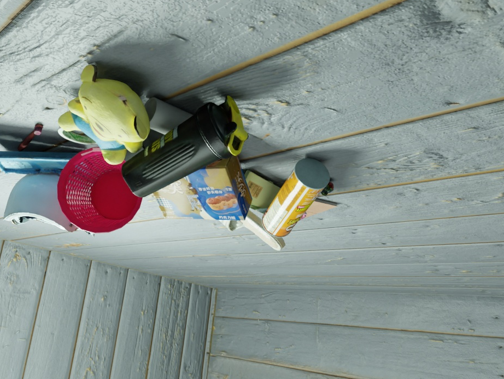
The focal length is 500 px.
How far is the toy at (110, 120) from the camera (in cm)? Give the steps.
Edge pixels: (68, 102), (142, 145)
Physical span across the line of sight ~ 14.4 cm
Span in the image = sqrt((142 - 68)**2 + (145 - 102)**2) = 86 px
Distance = focal length * physical span / span in the image = 500 * 14.4 / 86 = 83.7 cm
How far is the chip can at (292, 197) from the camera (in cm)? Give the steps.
Edge pixels: (320, 161), (267, 232)
Physical span across the line of sight ~ 19.2 cm
Span in the image = sqrt((320 - 267)**2 + (232 - 161)**2) = 89 px
Distance = focal length * physical span / span in the image = 500 * 19.2 / 89 = 107.9 cm
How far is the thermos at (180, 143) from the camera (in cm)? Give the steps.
Edge pixels: (122, 174), (242, 120)
Physical span across the line of sight ~ 22.1 cm
Span in the image = sqrt((242 - 122)**2 + (174 - 120)**2) = 132 px
Distance = focal length * physical span / span in the image = 500 * 22.1 / 132 = 83.7 cm
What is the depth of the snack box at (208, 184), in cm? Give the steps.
Edge pixels: (153, 194), (251, 195)
Physical span across the line of sight ~ 21.5 cm
Span in the image = sqrt((251 - 153)**2 + (195 - 194)**2) = 98 px
Distance = focal length * physical span / span in the image = 500 * 21.5 / 98 = 109.7 cm
